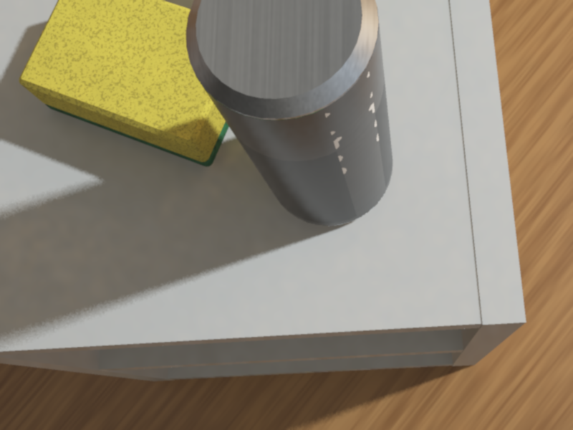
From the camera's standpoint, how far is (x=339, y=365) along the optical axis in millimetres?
595

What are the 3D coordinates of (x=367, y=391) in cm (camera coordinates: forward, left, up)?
(60.4, -6.2, -13.4)

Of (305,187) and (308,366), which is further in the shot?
(308,366)

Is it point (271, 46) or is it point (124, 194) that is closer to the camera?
point (271, 46)

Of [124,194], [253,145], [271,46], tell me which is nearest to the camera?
[271,46]

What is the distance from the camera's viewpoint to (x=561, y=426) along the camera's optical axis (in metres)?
0.58

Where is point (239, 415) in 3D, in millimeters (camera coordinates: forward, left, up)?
(615, 36, -154)

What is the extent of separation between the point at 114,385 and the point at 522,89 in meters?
0.40

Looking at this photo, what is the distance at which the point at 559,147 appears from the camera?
0.62 m

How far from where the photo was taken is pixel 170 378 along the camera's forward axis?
616 millimetres

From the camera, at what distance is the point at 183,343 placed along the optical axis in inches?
13.57

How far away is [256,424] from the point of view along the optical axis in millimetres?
611

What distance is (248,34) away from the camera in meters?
0.21

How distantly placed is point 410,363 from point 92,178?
31.7 cm

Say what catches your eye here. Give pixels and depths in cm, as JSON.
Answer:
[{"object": "sponge", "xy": [126, 74], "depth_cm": 33.2}]

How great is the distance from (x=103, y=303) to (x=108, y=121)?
0.256 ft

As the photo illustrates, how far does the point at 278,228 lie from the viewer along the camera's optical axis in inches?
13.32

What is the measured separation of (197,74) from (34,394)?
1.639 feet
